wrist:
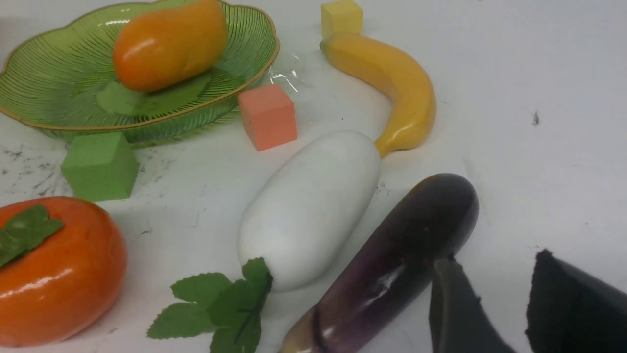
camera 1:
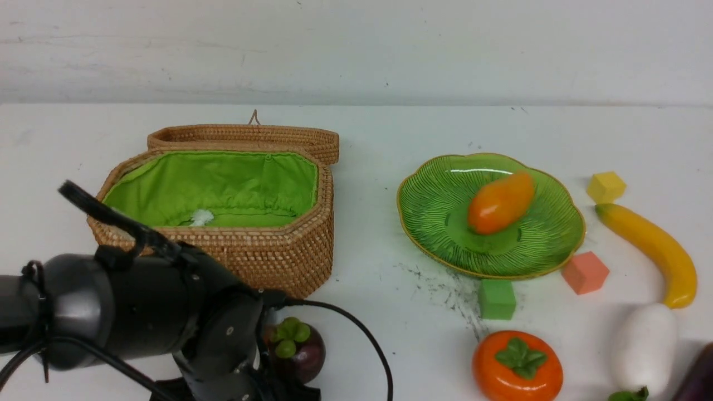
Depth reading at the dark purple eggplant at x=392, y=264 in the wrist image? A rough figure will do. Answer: Depth: 22 centimeters.
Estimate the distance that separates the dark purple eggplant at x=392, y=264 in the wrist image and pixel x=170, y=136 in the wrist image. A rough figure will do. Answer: Looks like 22 centimeters.
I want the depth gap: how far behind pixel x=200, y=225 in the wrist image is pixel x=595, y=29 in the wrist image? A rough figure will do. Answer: It's 16 centimeters farther away.
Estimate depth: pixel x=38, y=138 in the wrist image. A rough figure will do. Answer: It's about 38 centimeters away.
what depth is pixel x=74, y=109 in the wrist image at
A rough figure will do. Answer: It's roughly 40 centimeters from the lens.
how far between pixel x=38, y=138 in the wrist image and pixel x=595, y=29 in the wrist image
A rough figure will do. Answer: Looks like 54 centimeters.
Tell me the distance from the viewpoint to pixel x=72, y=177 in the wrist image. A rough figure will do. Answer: The depth is 30 centimeters.
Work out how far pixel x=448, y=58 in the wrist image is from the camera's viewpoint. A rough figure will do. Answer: Around 44 centimeters.
